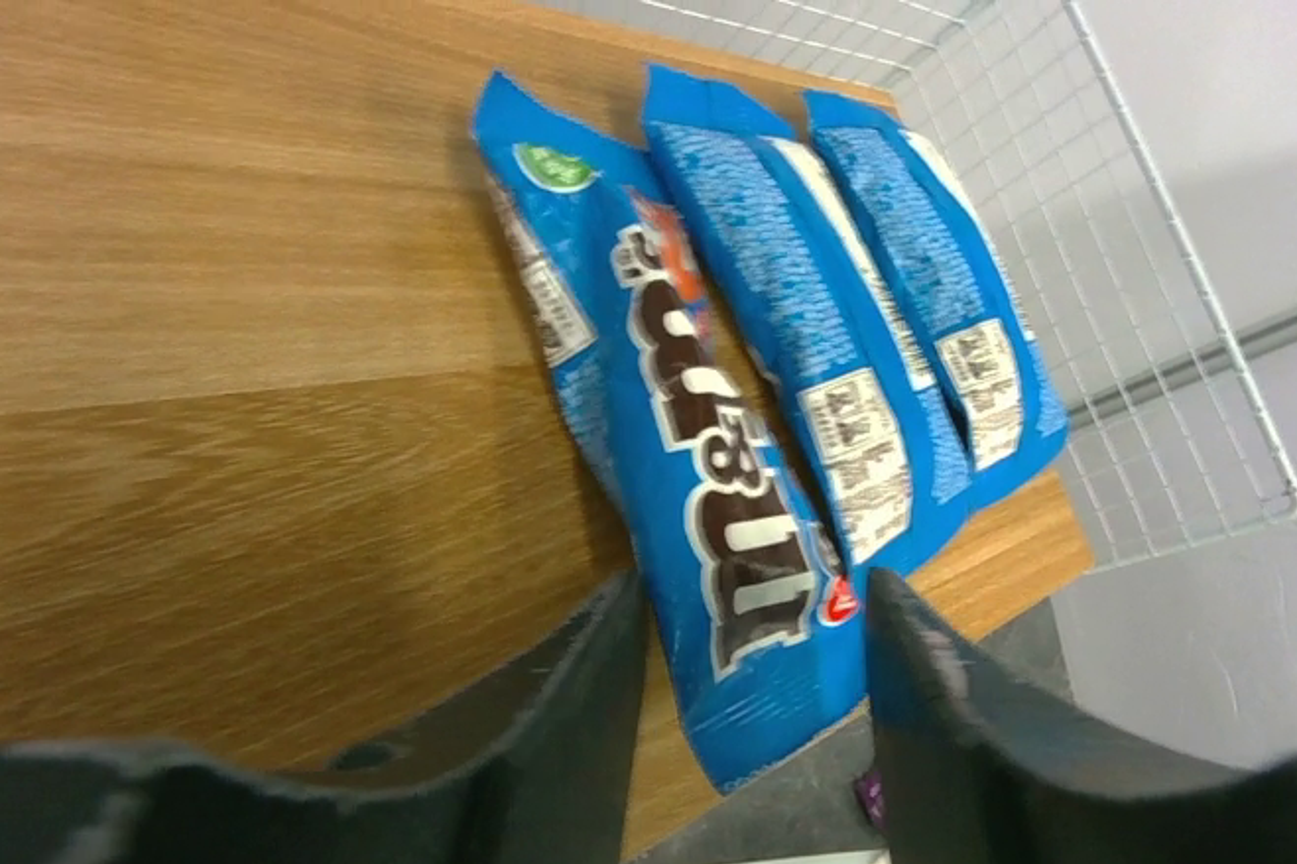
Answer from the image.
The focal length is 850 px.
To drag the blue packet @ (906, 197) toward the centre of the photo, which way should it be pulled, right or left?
left
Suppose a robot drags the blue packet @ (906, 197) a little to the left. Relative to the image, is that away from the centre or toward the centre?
toward the centre
